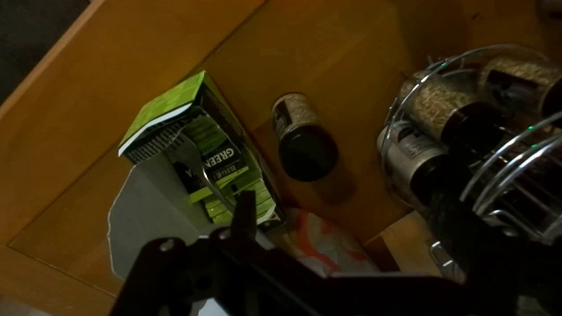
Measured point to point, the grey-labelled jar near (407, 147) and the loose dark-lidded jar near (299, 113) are 10 cm apart.
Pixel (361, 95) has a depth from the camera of 32 cm.
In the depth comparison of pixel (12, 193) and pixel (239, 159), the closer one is pixel (239, 159).
